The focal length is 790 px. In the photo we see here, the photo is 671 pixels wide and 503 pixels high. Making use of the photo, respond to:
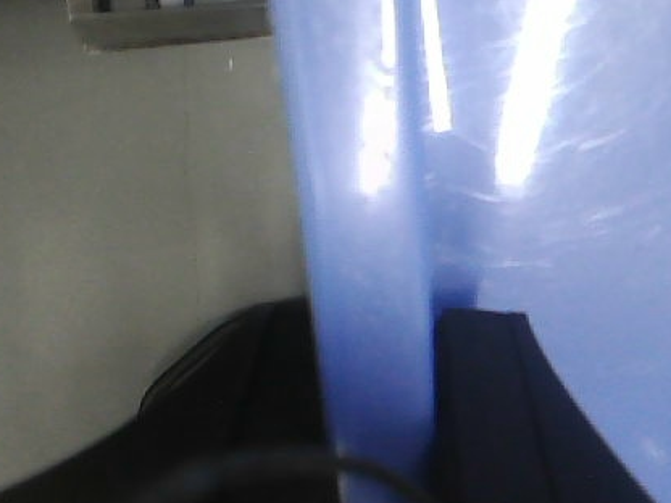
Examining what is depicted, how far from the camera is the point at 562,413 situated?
90mm

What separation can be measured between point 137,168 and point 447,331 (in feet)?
3.11

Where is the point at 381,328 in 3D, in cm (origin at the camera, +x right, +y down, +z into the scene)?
(0.6, 0.9, 9.8)

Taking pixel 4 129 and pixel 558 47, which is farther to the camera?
pixel 4 129

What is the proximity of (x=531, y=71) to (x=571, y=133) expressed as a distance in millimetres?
13

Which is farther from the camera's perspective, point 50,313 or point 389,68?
point 50,313

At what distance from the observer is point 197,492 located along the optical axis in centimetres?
7.5

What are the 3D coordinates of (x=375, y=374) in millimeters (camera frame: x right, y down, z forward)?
(5, 15, 97)

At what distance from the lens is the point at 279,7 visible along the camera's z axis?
0.09 meters

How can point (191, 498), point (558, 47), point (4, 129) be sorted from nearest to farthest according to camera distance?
point (191, 498) < point (558, 47) < point (4, 129)

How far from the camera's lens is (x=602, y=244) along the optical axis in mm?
140

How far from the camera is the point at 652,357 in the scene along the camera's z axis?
0.15 m

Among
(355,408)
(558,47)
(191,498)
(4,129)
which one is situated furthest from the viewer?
(4,129)

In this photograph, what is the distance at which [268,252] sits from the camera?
106.2cm

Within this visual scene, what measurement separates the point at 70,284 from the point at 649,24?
978 millimetres

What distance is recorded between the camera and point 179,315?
3.394 feet

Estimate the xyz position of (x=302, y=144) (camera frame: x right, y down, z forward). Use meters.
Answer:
(-0.004, -0.013, 0.093)

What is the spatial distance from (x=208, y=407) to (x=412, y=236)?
0.03m

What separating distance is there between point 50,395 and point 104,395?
0.06 meters

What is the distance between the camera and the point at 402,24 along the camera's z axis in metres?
0.09

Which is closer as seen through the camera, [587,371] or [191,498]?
[191,498]

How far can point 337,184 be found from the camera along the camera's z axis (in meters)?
0.09
